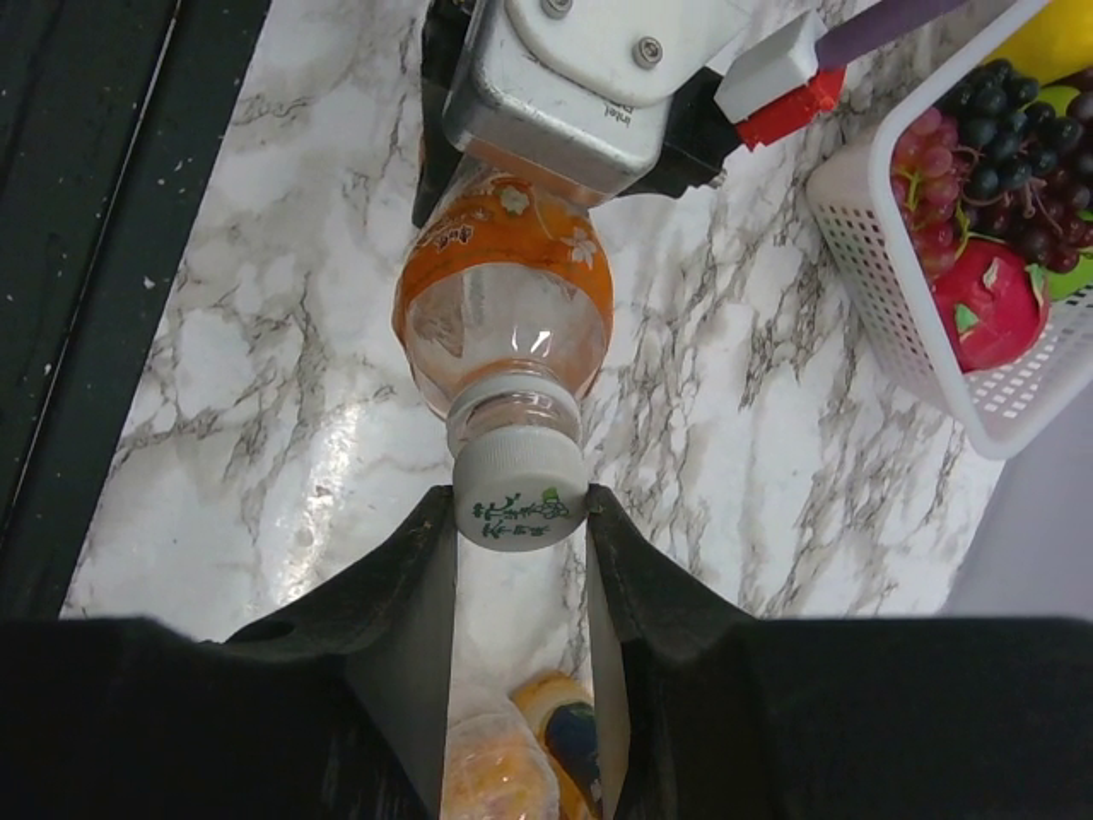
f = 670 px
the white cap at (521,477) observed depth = 5.3 inches
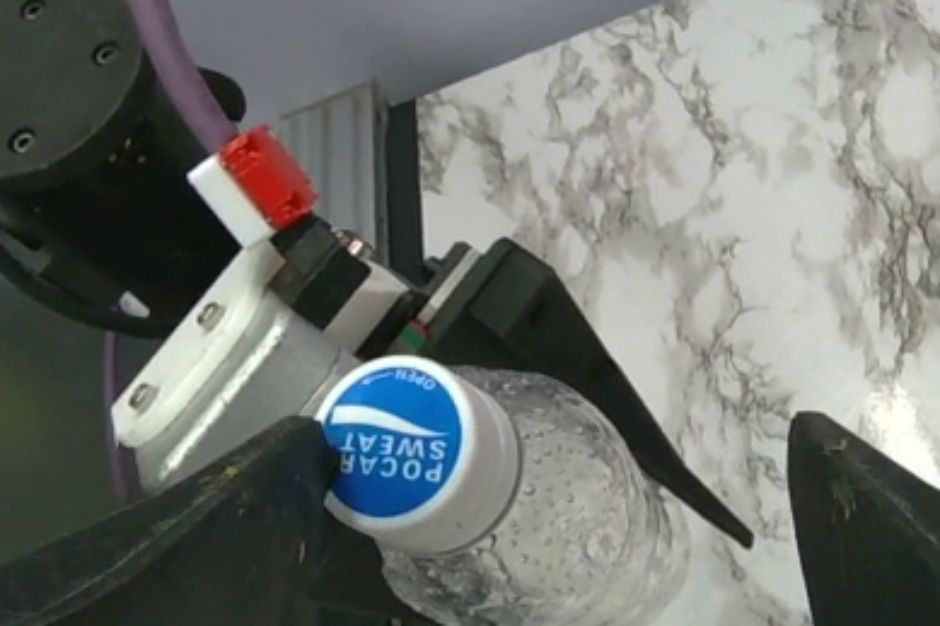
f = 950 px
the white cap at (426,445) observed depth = 5.8 inches
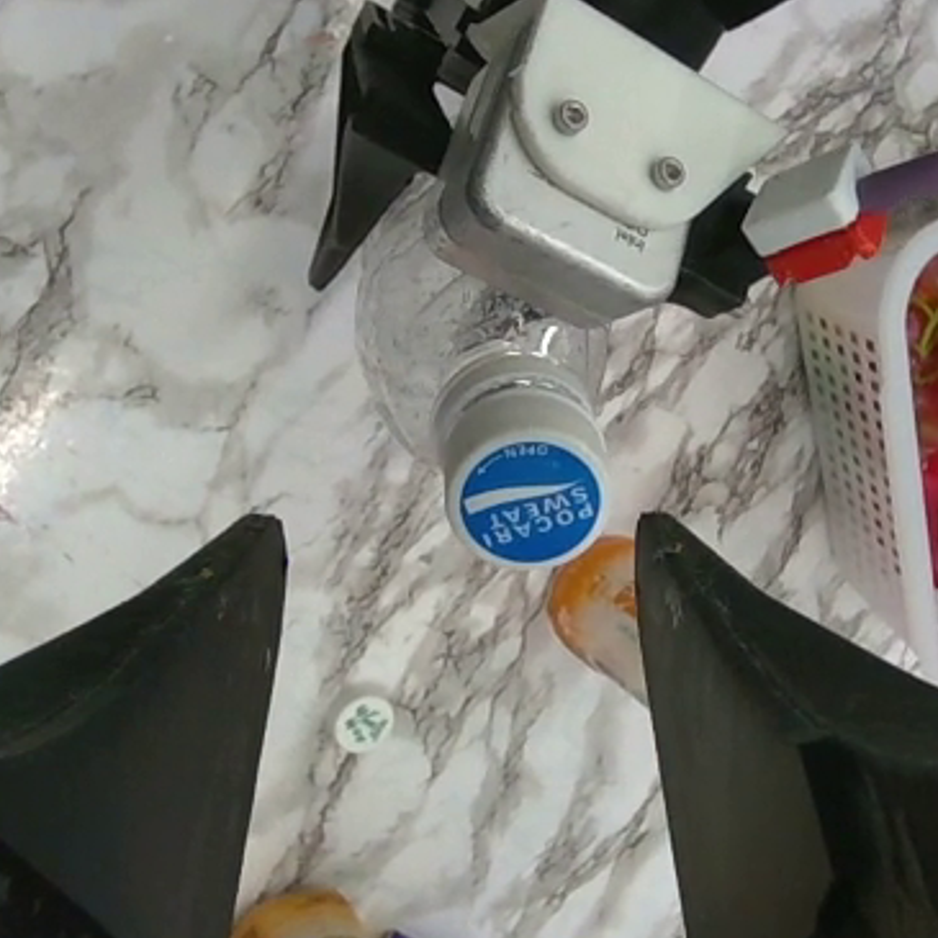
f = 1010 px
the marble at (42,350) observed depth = 14.8 inches
